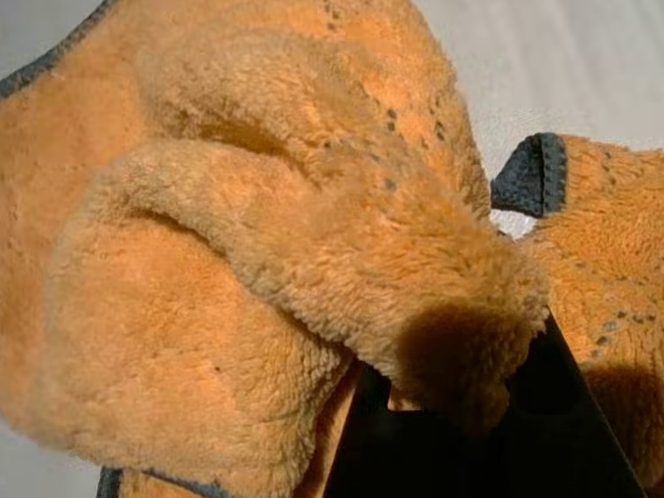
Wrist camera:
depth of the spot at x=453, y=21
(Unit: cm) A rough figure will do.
16 cm.

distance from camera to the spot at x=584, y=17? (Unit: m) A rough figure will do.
0.15 m.

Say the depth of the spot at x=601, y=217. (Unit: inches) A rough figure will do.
4 in.

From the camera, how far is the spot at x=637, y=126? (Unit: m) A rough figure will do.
0.14 m.

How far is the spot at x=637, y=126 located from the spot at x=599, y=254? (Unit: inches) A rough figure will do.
2 in.

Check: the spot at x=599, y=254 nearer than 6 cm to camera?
No.

